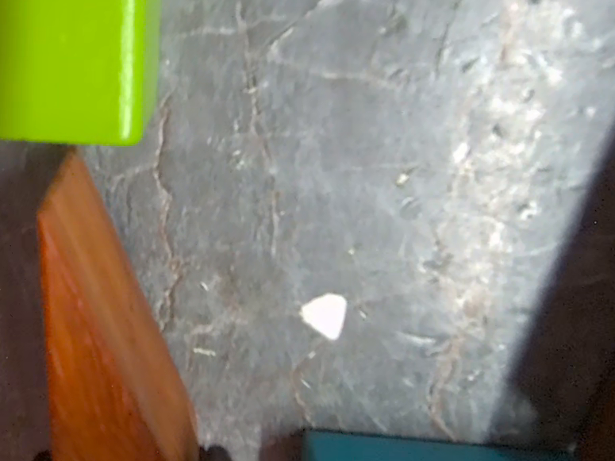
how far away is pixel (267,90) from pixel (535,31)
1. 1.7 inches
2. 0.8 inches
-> 1.
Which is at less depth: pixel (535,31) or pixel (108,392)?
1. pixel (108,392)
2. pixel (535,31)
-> 1.
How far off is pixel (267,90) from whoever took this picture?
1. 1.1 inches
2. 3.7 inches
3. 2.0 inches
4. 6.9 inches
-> 2.
